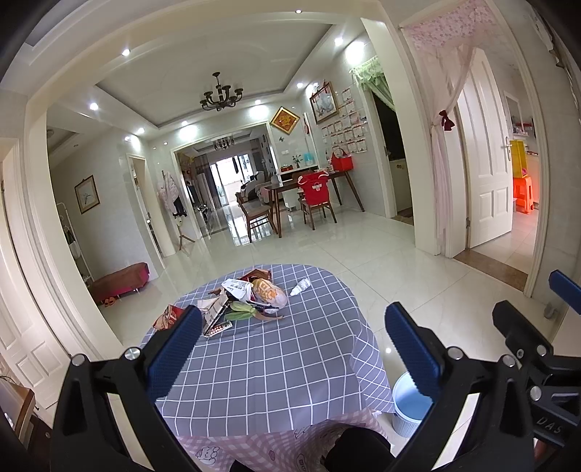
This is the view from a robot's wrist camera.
- between the surface at (x=467, y=230) and the surface at (x=167, y=198) which is further from camera
- The surface at (x=167, y=198) is further away.
- What's the camera depth reading for the surface at (x=336, y=370) (m)?
- Close to 0.30 metres.
- What's the depth to the surface at (x=312, y=257) (m)?
- It's roughly 2.41 metres from the lens.
